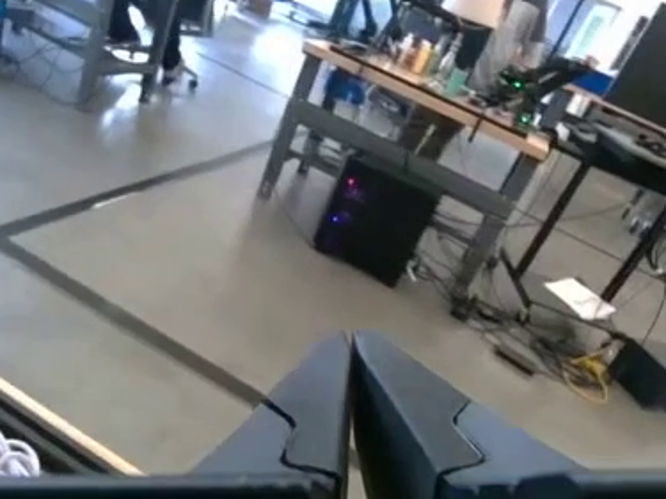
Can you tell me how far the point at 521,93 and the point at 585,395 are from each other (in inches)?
56.96

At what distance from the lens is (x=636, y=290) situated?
369.3 cm

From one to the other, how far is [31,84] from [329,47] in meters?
1.755

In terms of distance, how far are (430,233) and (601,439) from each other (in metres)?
1.216

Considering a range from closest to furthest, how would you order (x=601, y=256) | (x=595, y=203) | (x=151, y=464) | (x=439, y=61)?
(x=151, y=464), (x=439, y=61), (x=601, y=256), (x=595, y=203)

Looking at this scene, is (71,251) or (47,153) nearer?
(71,251)

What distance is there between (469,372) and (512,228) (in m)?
1.456

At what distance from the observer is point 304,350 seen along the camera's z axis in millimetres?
2066

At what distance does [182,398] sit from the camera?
1.637 meters

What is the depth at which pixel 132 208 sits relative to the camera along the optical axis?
2.449 metres

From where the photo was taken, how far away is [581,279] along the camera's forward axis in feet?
11.470

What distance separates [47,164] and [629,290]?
3354mm

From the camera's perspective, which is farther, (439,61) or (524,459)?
(439,61)

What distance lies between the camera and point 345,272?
106.12 inches

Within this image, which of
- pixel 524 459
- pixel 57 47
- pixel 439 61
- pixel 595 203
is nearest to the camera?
pixel 524 459

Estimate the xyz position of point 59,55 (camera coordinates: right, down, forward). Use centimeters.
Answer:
(-158.6, -112.2, 328.5)

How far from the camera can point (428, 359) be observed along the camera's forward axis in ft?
7.694

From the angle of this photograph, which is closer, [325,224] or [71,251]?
[71,251]

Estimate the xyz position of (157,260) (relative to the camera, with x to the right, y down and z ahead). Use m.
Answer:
(-0.677, 0.041, 2.194)

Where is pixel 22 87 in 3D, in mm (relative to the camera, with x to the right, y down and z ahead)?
(-1710, -889, 3102)

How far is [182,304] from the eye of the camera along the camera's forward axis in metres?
2.012

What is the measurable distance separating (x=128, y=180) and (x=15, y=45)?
4.442 ft

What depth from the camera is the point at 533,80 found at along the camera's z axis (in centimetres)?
286.7
